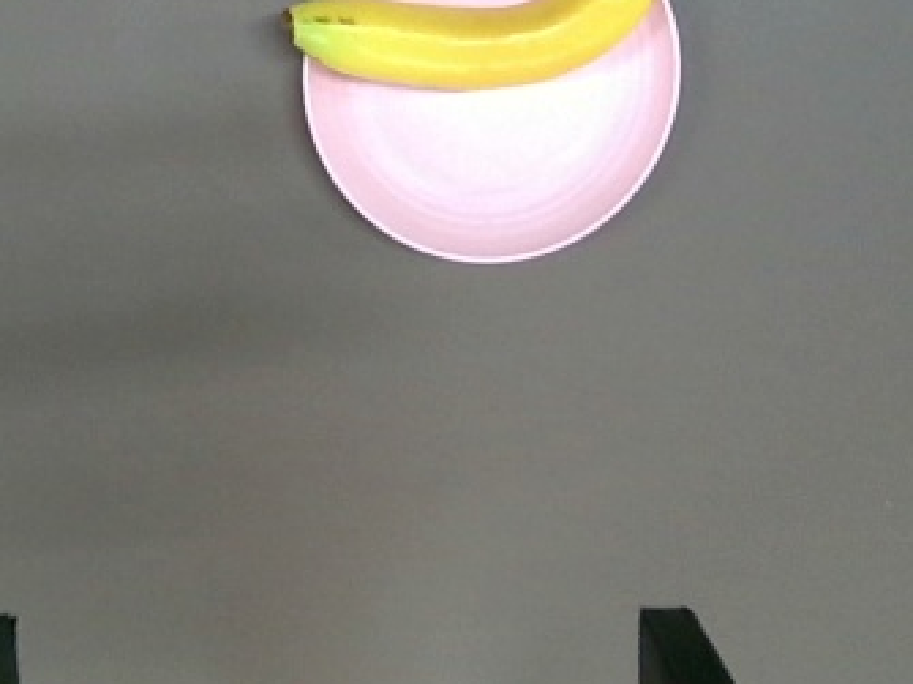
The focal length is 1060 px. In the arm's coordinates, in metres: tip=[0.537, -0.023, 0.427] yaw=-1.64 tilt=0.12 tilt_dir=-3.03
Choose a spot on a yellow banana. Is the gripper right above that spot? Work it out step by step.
Yellow banana: pixel (412, 44)
Going straight down, the gripper lands at: (353, 177)
Gap right in the image: about 0.031 m
Gap up in the image: about 0.070 m
Image right, in the arm's axes = (cos(yaw), sin(yaw)) = (cos(-1.64), sin(-1.64)) = (-0.069, -0.998)
Image up, in the arm's axes = (-sin(yaw), cos(yaw)) = (0.998, -0.069)
Move = gap right * image right + gap up * image up = 0.031 * (-0.069, -0.998) + 0.070 * (0.998, -0.069) = (0.068, -0.036) m
New position = tip + move = (0.537, -0.023) + (0.068, -0.036) = (0.605, -0.059) m
Length of the move = sqrt(0.068^2 + (-0.036)^2) = 0.077 m
Lined up (within 0.02 m)? 0.077 >= 0.02, so no
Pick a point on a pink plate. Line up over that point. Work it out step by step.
Pink plate: pixel (486, 175)
Going straight down, the gripper lands at: (353, 177)
Gap right in the image: about 0.072 m
Gap up in the image: about -0.003 m
Image right, in the arm's axes = (cos(yaw), sin(yaw)) = (cos(-1.64), sin(-1.64)) = (-0.069, -0.998)
Image up, in the arm's axes = (-sin(yaw), cos(yaw)) = (0.998, -0.069)
Move = gap right * image right + gap up * image up = 0.072 * (-0.069, -0.998) + (-0.003) * (0.998, -0.069) = (-0.008, -0.072) m
New position = tip + move = (0.537, -0.023) + (-0.008, -0.072) = (0.529, -0.095) m
Length of the move = sqrt((-0.008)^2 + (-0.072)^2) = 0.072 m
Lined up before the move (within 0.02 m)? 0.072 >= 0.02, so no
